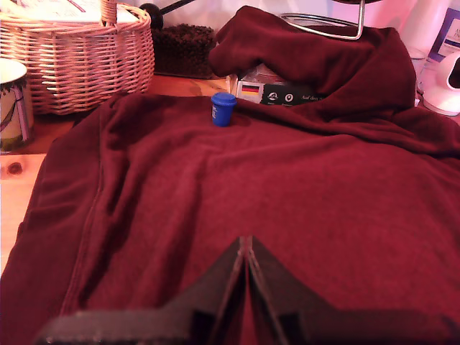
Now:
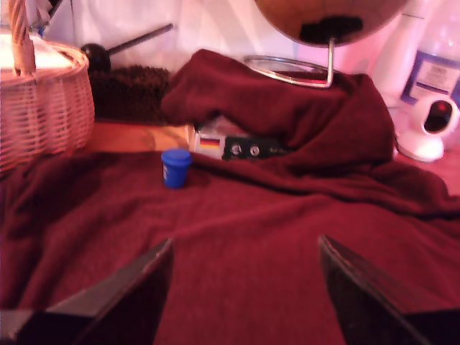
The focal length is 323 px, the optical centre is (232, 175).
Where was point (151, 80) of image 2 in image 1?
[197, 37]
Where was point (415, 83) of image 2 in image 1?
[444, 41]
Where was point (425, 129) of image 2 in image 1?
[450, 83]
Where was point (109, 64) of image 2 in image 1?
[162, 22]
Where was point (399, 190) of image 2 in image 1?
[417, 133]
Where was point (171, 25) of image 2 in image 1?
out of view
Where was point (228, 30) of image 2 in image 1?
out of view
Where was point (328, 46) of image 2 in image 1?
[359, 2]
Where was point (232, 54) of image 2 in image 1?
[270, 12]
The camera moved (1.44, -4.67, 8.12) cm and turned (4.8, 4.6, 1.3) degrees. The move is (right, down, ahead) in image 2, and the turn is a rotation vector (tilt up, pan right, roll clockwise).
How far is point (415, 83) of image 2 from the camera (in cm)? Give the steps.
In image 1: (444, 41)
Lens distortion: small
With the camera's turn undone = (444, 41) rotated by (-4.8, -4.6, -1.3) degrees = (401, 73)
Shift in x = 401 − 415 = -14 px
Pixels from centre = 401 − 232 = 169 px
Depth = (focal length × move right − pixels from centre × move ahead) ÷ shift = (323 × 1.44 − 169 × 8.12) ÷ (-14) = (465.12 − 1372.28) ÷ (-14) = -907.16 ÷ (-14) = 64.8 cm
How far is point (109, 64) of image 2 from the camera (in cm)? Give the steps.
In image 1: (162, 22)
Lens distortion: small
With the camera's turn undone = (162, 22) rotated by (-4.8, -4.6, -1.3) degrees = (134, 53)
Shift in x = 134 − 109 = 25 px
Pixels from centre = 134 − 232 = -98 px
Depth = (focal length × move right − pixels from centre × move ahead) ÷ shift = (323 × 1.44 − (-98) × 8.12) ÷ 25 = (465.12 − (-795.76)) ÷ 25 = 1260.88 ÷ 25 = 50.4 cm
